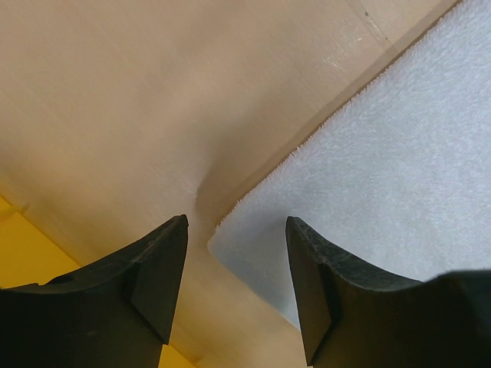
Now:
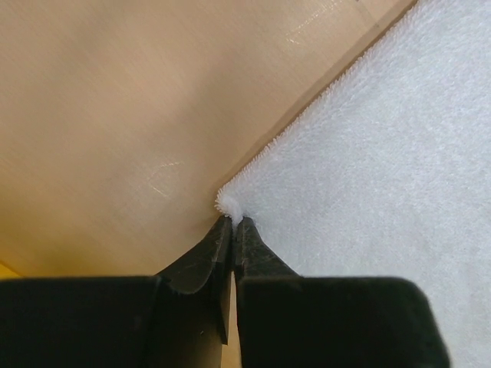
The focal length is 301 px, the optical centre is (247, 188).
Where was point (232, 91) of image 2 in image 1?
[258, 105]
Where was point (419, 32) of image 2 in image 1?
[434, 56]
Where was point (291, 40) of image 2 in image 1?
[314, 61]
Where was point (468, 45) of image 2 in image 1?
[485, 68]
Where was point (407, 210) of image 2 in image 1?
[422, 224]
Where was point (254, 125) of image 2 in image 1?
[276, 135]
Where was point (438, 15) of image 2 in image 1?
[454, 41]
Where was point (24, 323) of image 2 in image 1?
on the gripper
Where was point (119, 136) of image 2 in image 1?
[159, 140]
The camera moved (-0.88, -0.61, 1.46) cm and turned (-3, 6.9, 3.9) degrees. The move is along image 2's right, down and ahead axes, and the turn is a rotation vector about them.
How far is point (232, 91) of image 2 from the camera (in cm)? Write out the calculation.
Match in image 1: (258, 105)
Lens distortion: small
Without the rotation = (258, 105) rotated by (3, -6.9, -3.9) degrees = (215, 88)
Disparity in x = 215 - 232 = -17 px
Pixels from centre = 215 - 247 = -32 px
Depth = (focal length × move right - pixels from centre × move ahead) / disparity = (301 × (-0.88) - (-32) × 1.46) / (-17) = (-264.88 - (-46.72)) / (-17) = -218.16 / (-17) = 12.8 cm
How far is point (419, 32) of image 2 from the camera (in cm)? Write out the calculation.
Match in image 1: (434, 56)
Lens distortion: small
Without the rotation = (434, 56) rotated by (3, -6.9, -3.9) degrees = (382, 35)
Disparity in x = 382 - 419 = -37 px
Pixels from centre = 382 - 247 = 135 px
Depth = (focal length × move right - pixels from centre × move ahead) / disparity = (301 × (-0.88) - 135 × 1.46) / (-37) = (-264.88 - 197.1) / (-37) = -461.98 / (-37) = 12.5 cm
